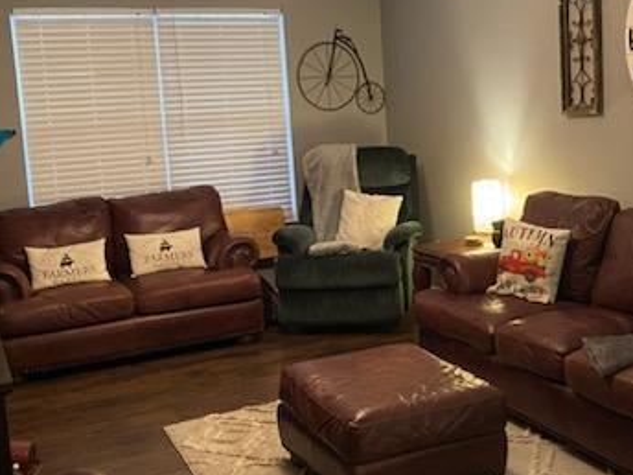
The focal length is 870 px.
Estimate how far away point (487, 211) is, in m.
5.188
